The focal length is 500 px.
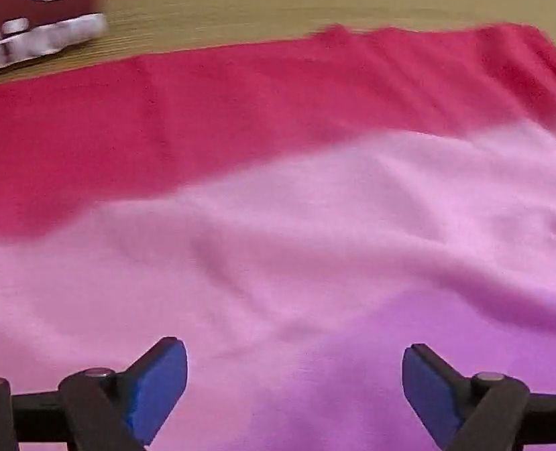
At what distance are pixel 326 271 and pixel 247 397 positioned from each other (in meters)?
0.080

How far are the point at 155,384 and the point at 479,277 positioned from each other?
0.203 m

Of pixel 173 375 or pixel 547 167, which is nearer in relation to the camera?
pixel 173 375

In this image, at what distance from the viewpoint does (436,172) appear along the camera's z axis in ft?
1.017

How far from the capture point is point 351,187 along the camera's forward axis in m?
0.297

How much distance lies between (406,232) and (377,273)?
0.114ft

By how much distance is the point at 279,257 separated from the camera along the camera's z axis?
260 mm

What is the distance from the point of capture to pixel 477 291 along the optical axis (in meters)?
0.255

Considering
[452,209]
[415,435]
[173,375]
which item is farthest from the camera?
[452,209]

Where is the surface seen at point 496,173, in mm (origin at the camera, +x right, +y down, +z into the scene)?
(149, -34, 314)

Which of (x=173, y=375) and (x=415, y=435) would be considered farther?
(x=415, y=435)

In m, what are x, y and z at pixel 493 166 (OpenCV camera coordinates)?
(0.148, -0.040, 0.317)

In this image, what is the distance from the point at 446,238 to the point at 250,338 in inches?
5.00

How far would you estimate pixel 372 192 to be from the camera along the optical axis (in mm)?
297

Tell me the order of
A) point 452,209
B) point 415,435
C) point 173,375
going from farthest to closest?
point 452,209 → point 415,435 → point 173,375

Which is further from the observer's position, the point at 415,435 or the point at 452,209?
the point at 452,209

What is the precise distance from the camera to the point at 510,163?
32.0cm

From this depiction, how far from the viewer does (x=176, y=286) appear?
0.815 feet

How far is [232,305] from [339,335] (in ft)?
0.179

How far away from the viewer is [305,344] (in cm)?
23.4

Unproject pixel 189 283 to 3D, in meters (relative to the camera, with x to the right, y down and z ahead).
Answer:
(-0.045, 0.030, 0.250)

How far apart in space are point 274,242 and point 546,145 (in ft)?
0.779

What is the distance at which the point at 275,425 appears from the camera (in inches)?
8.15
